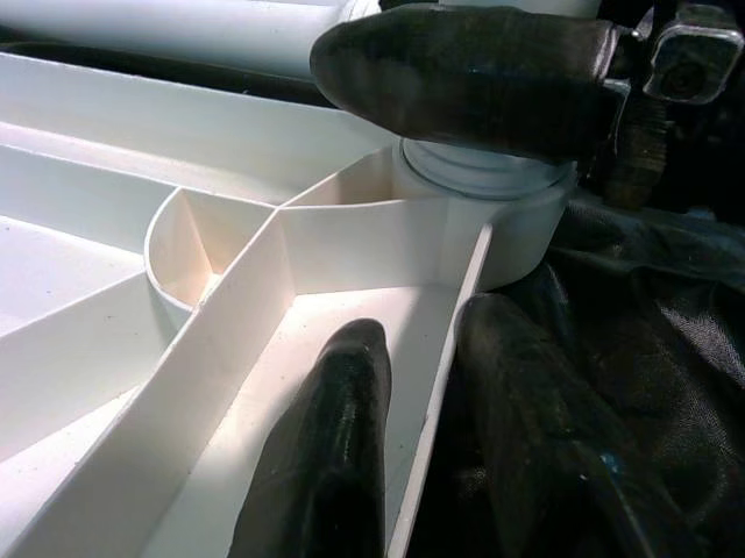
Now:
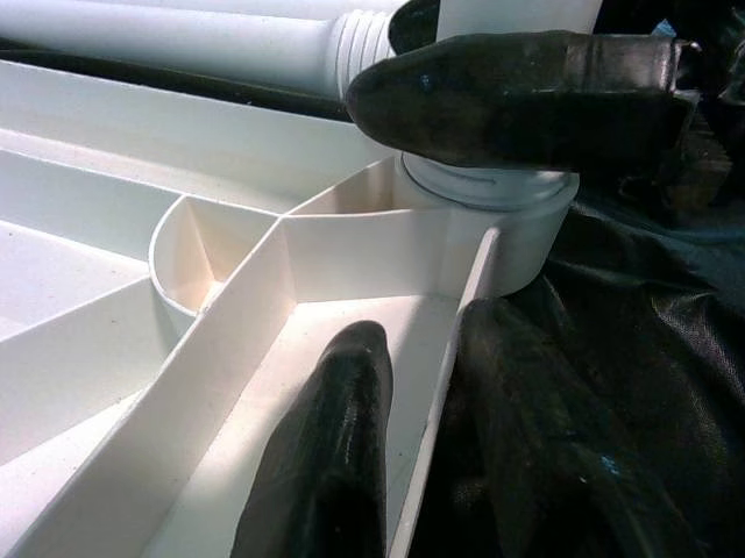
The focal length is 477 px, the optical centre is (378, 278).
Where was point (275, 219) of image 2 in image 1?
[271, 210]
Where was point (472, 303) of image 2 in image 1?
[471, 300]
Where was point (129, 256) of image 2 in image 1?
[125, 249]
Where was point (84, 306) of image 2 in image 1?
[81, 300]
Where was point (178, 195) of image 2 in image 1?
[173, 188]
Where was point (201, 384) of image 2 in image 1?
[198, 379]
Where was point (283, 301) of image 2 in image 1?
[281, 294]
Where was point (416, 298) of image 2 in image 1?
[416, 288]
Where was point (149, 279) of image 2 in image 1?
[145, 273]
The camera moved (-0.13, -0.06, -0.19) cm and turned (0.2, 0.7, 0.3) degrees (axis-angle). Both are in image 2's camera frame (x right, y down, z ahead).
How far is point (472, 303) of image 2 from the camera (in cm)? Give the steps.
In image 1: (471, 300)
Lens distortion: small
With the camera's turn undone = (471, 300) rotated by (-0.2, -0.7, -0.3) degrees = (465, 301)
Disparity in x = 465 - 472 = -7 px, too small to triangulate
Estimated depth ≈ 10.1 cm
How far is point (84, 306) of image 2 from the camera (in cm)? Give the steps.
In image 1: (81, 300)
Lens distortion: small
With the camera's turn undone = (81, 300) rotated by (-0.2, -0.7, -0.3) degrees = (73, 303)
Disparity in x = 73 - 84 = -11 px
Pixels from centre = 73 - 378 = -305 px
Depth = (focal length × move right - pixels from centre × move ahead) / disparity = (477 × (-0.13) - (-305) × (-0.19)) / (-11) = (-62.01 - 57.95) / (-11) = -119.96 / (-11) = 10.9 cm
